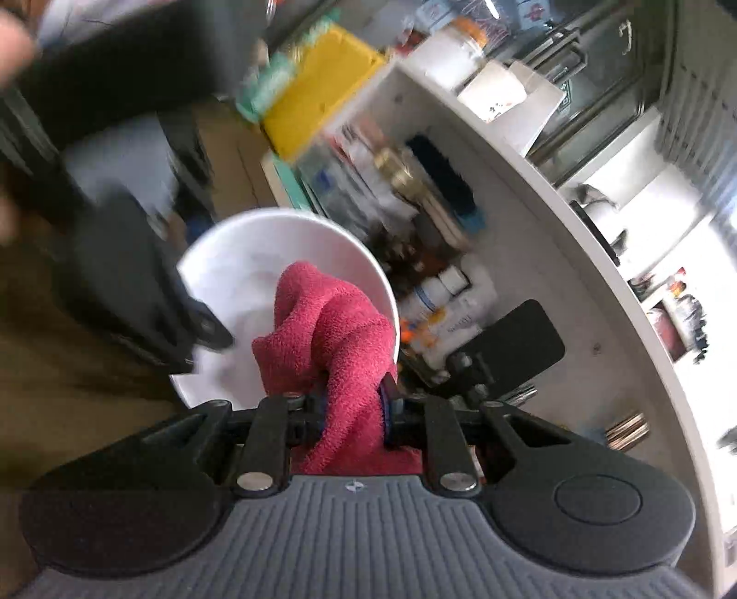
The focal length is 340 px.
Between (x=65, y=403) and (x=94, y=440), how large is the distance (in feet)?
0.086

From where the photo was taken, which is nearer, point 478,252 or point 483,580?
point 483,580

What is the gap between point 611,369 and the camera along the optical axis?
0.306 meters

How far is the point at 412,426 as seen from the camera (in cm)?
9.5

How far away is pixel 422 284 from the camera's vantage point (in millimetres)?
374

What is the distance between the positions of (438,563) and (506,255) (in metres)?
0.392

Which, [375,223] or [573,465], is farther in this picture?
[375,223]

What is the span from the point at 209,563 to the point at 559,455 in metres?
0.068

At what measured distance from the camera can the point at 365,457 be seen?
3.61 inches

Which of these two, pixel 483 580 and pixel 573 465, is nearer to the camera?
pixel 483 580

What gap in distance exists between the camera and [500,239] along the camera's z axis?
0.387 m

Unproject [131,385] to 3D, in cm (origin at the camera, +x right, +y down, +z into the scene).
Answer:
(-14.0, 4.9, 18.0)

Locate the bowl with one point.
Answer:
(240, 258)

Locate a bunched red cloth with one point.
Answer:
(341,332)

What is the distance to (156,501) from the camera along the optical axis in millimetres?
47

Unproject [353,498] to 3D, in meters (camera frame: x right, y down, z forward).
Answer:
(-0.001, 0.033, 0.055)

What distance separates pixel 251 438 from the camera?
0.074 m

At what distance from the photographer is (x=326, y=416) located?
0.325 feet
